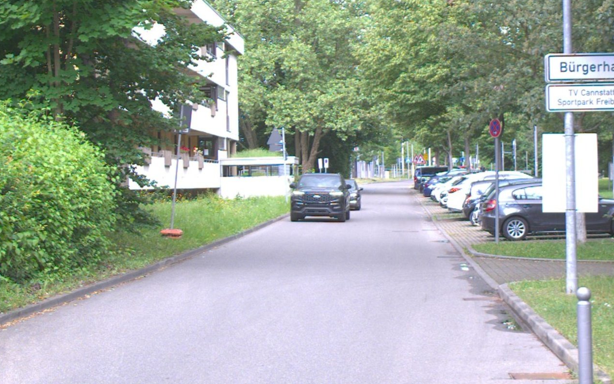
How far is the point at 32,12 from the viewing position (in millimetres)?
27361

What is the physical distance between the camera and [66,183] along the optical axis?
2238cm

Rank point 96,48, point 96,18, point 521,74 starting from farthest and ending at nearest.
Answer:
1. point 521,74
2. point 96,48
3. point 96,18

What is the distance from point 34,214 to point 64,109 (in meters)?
7.92

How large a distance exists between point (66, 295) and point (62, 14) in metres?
7.87

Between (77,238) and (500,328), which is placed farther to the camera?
(77,238)

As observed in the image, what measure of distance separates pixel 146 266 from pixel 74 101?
10.2 ft

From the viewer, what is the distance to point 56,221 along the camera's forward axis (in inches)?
864

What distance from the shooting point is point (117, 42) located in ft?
89.1

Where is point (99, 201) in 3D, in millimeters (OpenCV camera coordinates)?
(-3061, 140, 24461)

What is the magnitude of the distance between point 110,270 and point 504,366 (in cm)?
1150

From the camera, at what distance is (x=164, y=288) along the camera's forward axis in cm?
2504

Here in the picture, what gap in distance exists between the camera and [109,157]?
26.0 metres

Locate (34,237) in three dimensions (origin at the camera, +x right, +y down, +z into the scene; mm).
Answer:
(-3353, 554, 20390)

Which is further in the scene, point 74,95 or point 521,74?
point 521,74

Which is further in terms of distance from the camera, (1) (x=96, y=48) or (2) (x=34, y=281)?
(1) (x=96, y=48)

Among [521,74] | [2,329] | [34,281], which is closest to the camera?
[2,329]

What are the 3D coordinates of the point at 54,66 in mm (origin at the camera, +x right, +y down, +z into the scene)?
(-4232, -2088, 27732)

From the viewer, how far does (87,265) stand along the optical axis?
78.7 ft

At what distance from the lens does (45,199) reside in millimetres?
20595

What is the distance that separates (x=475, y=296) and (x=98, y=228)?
5.52 meters

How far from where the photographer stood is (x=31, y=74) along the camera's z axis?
29.0 meters

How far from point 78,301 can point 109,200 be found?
4162 millimetres
